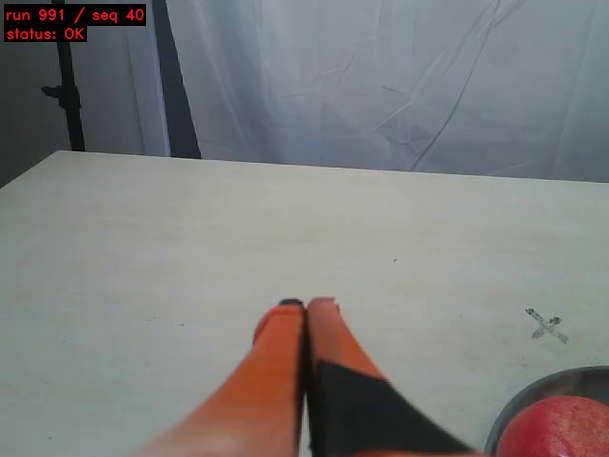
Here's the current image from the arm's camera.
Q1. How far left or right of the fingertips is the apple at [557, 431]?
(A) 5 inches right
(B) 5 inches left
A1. (A) 5 inches right

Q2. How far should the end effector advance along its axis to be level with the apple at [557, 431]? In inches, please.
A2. 4 inches.

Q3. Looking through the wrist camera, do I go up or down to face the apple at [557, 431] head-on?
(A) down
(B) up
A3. (A) down

